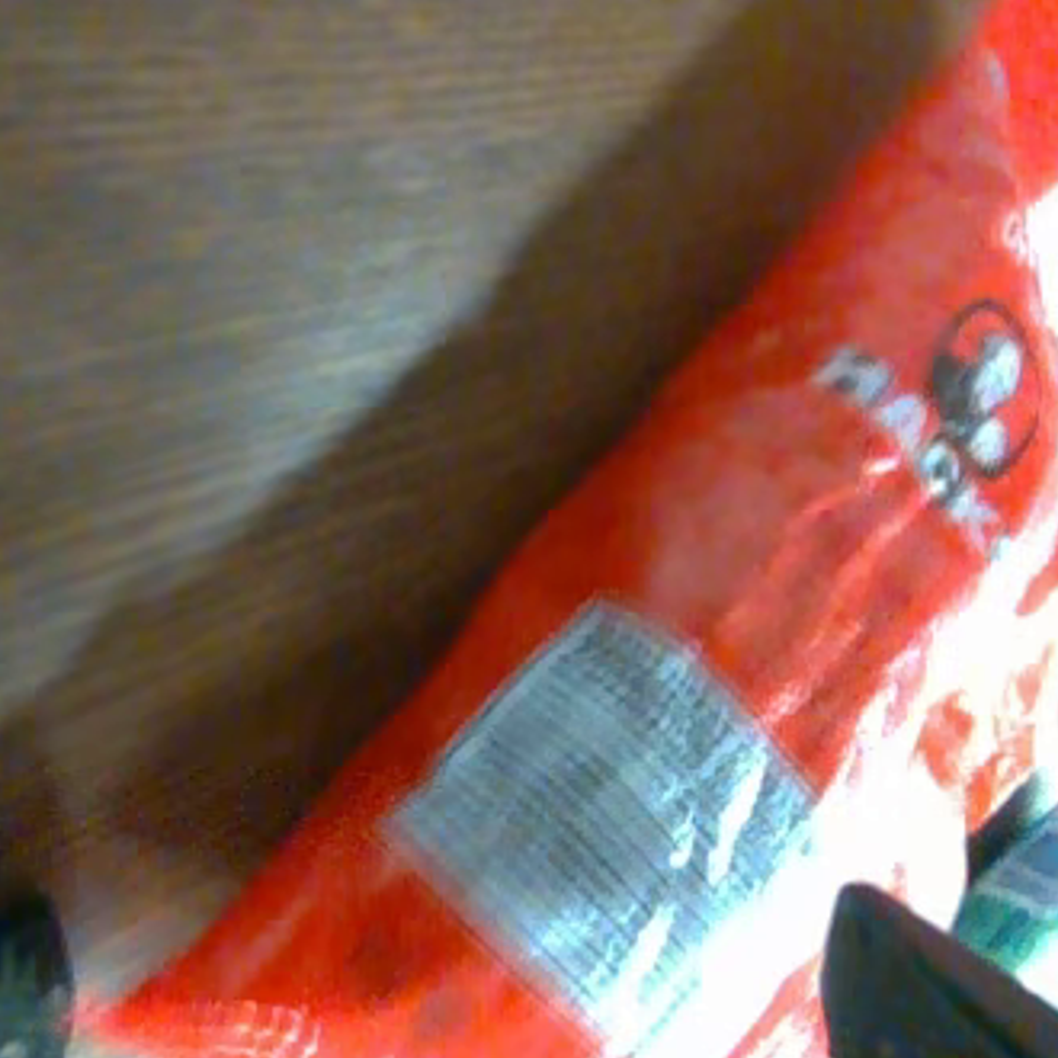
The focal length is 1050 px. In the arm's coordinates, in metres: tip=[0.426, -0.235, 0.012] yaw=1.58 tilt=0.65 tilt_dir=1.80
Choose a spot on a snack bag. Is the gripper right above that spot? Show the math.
Snack bag: pixel (719, 729)
Spot straight below the gripper: (438, 944)
Gap right in the picture ≈ 0.025 m
Gap up in the picture ≈ 0.018 m
Picture right, in the arm's axes = (cos(yaw), sin(yaw)) = (cos(1.58), sin(1.58)) = (-0.009, 1.000)
Picture up, in the arm's axes = (-sin(yaw), cos(yaw)) = (-1.000, -0.009)
Move = gap right × picture right + gap up × picture up = 0.025 × (-0.009, 1.000) + 0.018 × (-1.000, -0.009) = (-0.018, 0.025) m
New position = tip + move = (0.426, -0.235) + (-0.018, 0.025) = (0.408, -0.210) m
Distance to move = √((-0.018)² + 0.025²) = 0.031 m
Lined up (within 0.02 m)? 0.031 ≥ 0.02, so no
